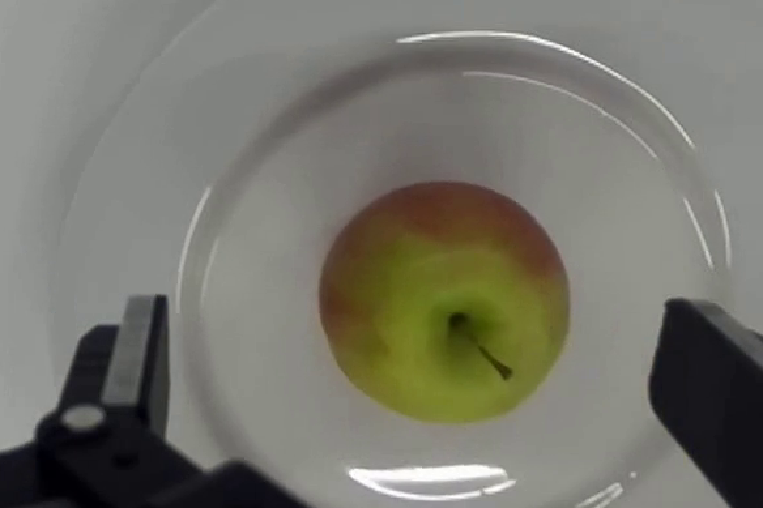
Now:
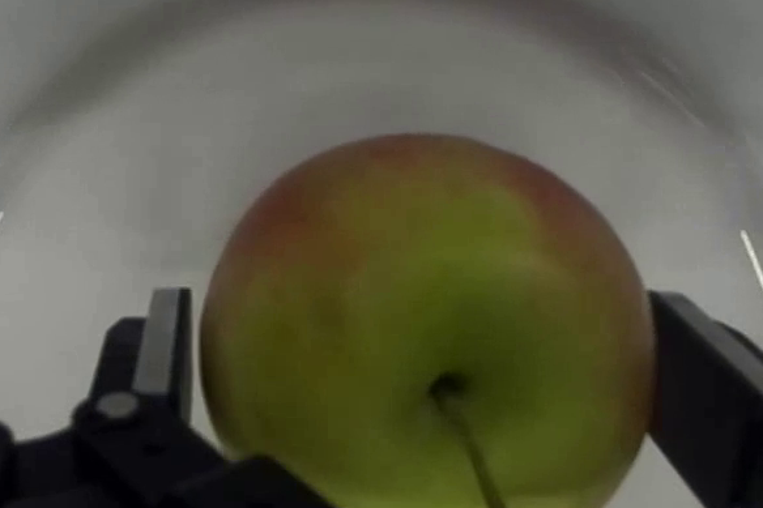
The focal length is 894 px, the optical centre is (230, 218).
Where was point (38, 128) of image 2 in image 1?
[244, 176]
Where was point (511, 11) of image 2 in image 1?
[530, 78]
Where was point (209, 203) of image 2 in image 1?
[350, 211]
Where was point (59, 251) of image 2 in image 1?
[260, 248]
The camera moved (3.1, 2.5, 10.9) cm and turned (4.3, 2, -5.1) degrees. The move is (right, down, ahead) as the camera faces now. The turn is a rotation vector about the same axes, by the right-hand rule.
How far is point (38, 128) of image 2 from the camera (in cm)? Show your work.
Match in image 1: (244, 176)
Lens distortion: small
Without the rotation = (244, 176) rotated by (-4.3, -2, 5.1) degrees = (214, 243)
Disparity in x = 214 - 38 = 176 px
Pixels from centre = 214 - 230 = -16 px
Depth = (focal length × move right - pixels from centre × move ahead) / disparity = (894 × 3.1 - (-16) × 10.9) / 176 = (2771.4 - (-174.4)) / 176 = 2945.8 / 176 = 16.7 cm
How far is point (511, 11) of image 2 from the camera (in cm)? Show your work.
Match in image 1: (530, 78)
Lens distortion: small
Without the rotation = (530, 78) rotated by (-4.3, -2, 5.1) degrees = (502, 172)
Disparity in y = 172 - 11 = 161 px
Pixels from centre = 172 - 218 = -46 px
Depth = (focal length × move down - pixels from centre × move ahead) / disparity = (894 × 2.5 - (-46) × 10.9) / 161 = (2235 - (-501.4)) / 161 = 2736.4 / 161 = 17.0 cm
